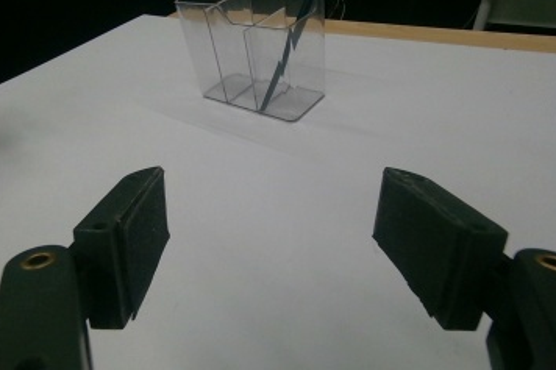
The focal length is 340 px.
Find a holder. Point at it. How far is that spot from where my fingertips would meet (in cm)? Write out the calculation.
Where the fingertips would meet: at (271, 202), depth ~ 11.2 cm
Holder: at (255, 55), depth ~ 28.7 cm
Ahead = object depth - fingertip depth = 28.7 - 11.2 = 17.5 cm
Right of the fingertips ~ 0.0 cm
Down from the fingertips ~ -11.4 cm
Straight-line distance = sqrt(ahead**2 + right**2 + down**2) = sqrt(17.5**2 + 0.0**2 + (-11.4)**2) = 20.9 cm
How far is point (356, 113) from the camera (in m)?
0.309
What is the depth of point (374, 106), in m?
0.311
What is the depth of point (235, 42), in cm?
29.6
